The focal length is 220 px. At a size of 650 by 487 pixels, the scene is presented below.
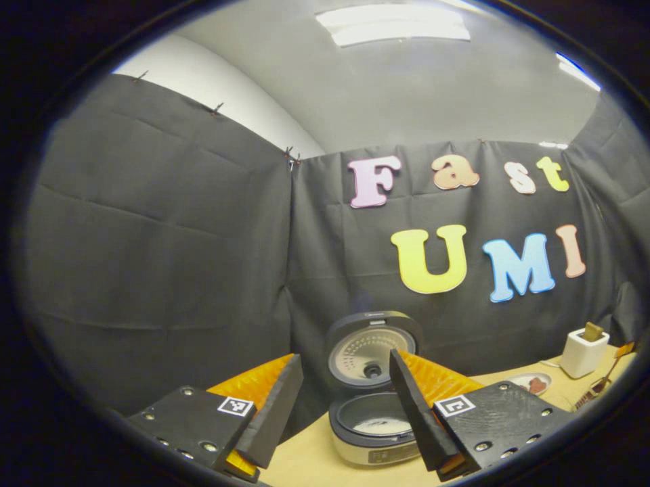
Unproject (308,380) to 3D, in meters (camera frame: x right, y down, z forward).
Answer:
(-0.106, 0.793, 0.899)

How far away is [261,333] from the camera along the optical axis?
2.795ft

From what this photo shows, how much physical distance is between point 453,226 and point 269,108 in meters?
2.371

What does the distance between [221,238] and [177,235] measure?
20.4 cm

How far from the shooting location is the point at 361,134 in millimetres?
2872

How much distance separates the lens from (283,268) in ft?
3.646

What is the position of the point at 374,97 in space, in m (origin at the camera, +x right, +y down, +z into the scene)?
(0.542, -2.050, 2.041)

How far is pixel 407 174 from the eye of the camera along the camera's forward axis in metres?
1.072

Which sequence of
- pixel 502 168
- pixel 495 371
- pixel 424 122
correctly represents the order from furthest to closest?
pixel 424 122 → pixel 502 168 → pixel 495 371

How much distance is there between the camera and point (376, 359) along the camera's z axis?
0.441 metres

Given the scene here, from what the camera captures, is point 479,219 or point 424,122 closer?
point 479,219

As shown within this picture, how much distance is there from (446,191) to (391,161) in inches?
14.78

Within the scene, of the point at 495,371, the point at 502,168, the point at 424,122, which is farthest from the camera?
the point at 424,122

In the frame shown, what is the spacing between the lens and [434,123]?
87.79 inches

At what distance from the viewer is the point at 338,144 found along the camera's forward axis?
321.1cm

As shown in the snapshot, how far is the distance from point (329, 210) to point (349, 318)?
814 mm

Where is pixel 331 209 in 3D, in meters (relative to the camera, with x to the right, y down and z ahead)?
(0.033, -0.209, 1.150)

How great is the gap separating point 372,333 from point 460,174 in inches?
41.08

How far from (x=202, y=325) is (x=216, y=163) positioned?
0.793 m

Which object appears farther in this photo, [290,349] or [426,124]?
[426,124]

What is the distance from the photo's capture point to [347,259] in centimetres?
101.9

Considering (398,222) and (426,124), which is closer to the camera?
(398,222)

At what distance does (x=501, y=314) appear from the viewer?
67.0 cm
